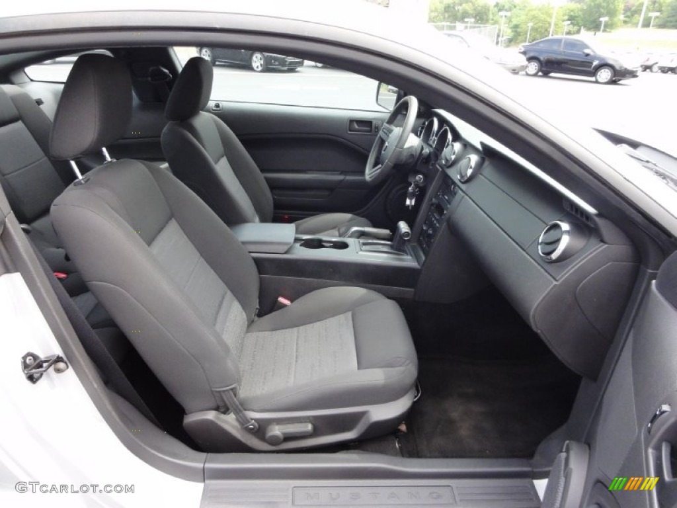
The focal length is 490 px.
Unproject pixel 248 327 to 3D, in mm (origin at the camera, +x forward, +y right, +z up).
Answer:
(1811, -328, -268)

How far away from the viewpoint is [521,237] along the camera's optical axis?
1.39 m

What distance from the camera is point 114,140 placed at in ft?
4.38

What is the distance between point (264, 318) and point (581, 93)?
2.54 meters

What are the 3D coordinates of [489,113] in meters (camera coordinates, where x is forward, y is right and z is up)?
(1.01, 0.31, 0.29)

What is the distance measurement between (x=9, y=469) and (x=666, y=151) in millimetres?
1949

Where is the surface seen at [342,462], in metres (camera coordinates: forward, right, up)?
(1.29, 0.01, -0.54)

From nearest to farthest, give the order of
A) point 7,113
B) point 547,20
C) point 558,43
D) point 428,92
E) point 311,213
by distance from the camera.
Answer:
point 428,92 → point 7,113 → point 311,213 → point 558,43 → point 547,20

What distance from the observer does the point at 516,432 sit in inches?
70.8

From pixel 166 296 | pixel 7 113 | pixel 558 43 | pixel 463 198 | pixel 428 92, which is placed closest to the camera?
pixel 428 92

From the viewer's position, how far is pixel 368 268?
83.5 inches

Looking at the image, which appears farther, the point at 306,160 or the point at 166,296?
the point at 306,160

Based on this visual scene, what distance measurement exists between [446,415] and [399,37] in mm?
1406

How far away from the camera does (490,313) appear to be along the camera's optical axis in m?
2.05

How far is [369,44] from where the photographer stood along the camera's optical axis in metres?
0.97

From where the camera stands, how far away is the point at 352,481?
128 cm

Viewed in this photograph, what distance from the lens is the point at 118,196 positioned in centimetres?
129

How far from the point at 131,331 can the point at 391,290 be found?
1.21 m

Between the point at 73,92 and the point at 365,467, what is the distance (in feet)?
3.86

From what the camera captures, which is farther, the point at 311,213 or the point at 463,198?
the point at 311,213

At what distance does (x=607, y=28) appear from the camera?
619 centimetres

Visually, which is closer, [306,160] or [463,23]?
[306,160]

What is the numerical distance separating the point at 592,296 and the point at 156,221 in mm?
1169
